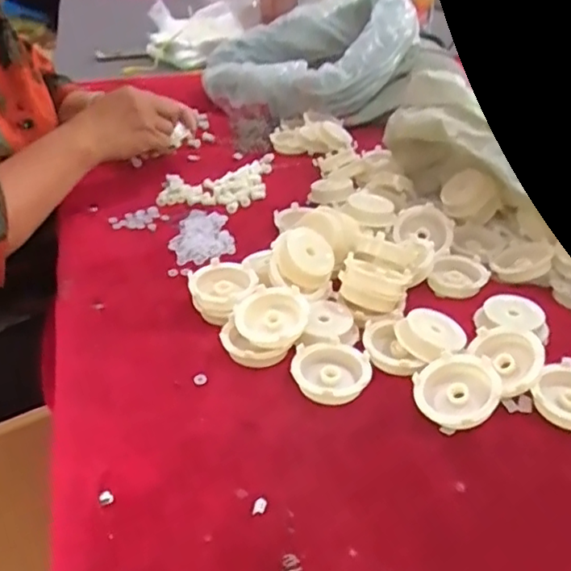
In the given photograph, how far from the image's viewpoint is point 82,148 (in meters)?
0.622

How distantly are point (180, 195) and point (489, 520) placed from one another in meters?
0.499

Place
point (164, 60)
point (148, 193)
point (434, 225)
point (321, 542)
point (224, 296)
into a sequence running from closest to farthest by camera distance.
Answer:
point (321, 542)
point (224, 296)
point (434, 225)
point (148, 193)
point (164, 60)

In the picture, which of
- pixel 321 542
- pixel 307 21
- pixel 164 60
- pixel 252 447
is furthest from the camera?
pixel 164 60

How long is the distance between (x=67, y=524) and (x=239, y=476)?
106 millimetres

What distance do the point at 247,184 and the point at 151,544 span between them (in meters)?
0.479

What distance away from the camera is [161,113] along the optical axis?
0.676m

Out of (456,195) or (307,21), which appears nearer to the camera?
(456,195)

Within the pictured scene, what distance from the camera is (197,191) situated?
72.4 centimetres

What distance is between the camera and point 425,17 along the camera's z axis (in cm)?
154.7

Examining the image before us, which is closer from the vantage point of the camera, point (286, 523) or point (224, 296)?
point (286, 523)

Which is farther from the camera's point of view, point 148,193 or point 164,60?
point 164,60

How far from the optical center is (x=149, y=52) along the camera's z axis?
1323mm

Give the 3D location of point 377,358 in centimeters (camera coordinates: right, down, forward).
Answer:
(7.1, 5.6, 46.4)

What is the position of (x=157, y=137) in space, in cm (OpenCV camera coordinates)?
(-14.7, -17.0, 69.2)

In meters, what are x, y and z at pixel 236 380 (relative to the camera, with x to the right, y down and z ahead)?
(-0.037, 0.072, 0.459)

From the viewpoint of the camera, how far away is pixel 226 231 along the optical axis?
0.656 meters

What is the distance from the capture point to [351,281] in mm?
507

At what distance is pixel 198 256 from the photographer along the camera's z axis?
60.6 centimetres

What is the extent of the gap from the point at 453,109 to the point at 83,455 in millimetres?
469

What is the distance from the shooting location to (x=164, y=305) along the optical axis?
53.8 centimetres

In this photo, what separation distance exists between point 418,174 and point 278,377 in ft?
1.257

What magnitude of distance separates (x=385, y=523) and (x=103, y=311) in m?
0.302
